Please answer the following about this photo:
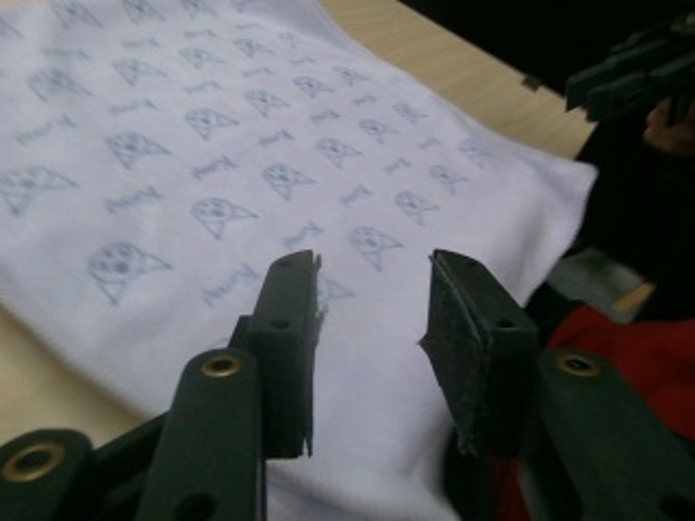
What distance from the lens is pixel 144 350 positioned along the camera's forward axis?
0.174m

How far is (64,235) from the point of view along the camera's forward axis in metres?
0.196

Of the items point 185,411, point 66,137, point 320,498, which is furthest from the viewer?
point 66,137

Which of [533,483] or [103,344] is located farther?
[103,344]

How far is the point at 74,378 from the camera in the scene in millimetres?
166

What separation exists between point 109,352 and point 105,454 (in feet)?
0.394

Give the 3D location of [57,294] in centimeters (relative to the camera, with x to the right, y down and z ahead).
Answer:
(-11.1, 1.3, 17.6)

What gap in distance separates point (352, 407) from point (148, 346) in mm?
82

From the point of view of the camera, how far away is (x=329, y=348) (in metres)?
0.199

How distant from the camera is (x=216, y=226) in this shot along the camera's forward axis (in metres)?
0.227

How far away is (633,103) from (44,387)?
1.206 ft

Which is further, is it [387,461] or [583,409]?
[387,461]

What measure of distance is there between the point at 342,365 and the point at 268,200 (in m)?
0.103

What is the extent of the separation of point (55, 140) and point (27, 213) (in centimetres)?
5.5

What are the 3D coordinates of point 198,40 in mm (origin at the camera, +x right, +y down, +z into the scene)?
(-114, -169, 356)

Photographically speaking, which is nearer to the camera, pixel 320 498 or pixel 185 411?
pixel 185 411

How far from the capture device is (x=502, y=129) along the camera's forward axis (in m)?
0.453

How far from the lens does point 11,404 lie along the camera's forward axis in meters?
0.152

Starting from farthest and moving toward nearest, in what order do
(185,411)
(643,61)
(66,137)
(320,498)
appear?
(643,61) → (66,137) → (320,498) → (185,411)

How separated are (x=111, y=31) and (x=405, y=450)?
1.076ft

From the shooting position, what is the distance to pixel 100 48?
0.300 metres

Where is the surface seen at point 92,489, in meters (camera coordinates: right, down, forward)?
(-0.032, 0.028, 0.057)

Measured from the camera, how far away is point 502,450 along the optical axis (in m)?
0.079
